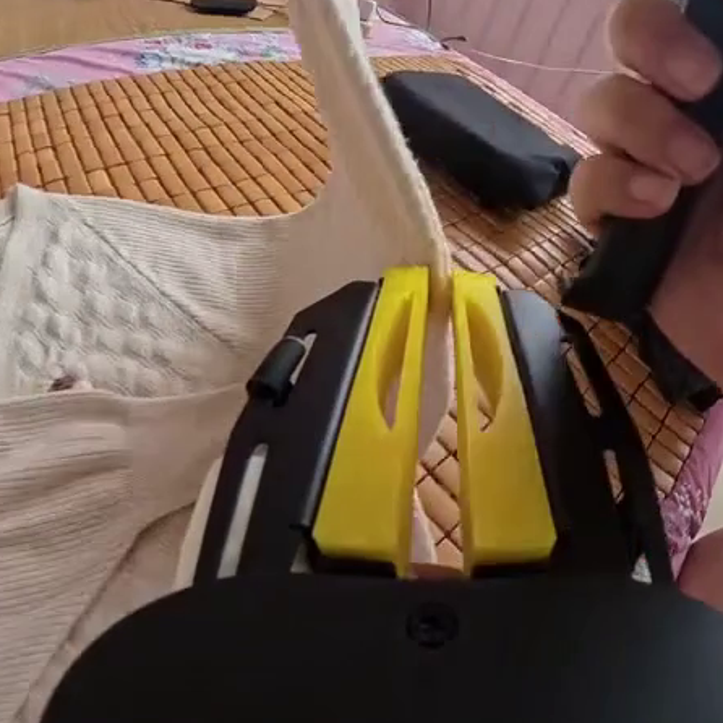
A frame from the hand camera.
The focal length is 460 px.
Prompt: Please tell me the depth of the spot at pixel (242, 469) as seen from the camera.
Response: Estimated at 7.9cm.

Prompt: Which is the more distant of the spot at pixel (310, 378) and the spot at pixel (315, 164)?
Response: The farther one is the spot at pixel (315, 164).

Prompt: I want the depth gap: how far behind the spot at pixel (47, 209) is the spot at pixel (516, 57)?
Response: Around 82.5cm deeper.

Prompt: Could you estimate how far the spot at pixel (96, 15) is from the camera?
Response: Looks like 64.2cm.

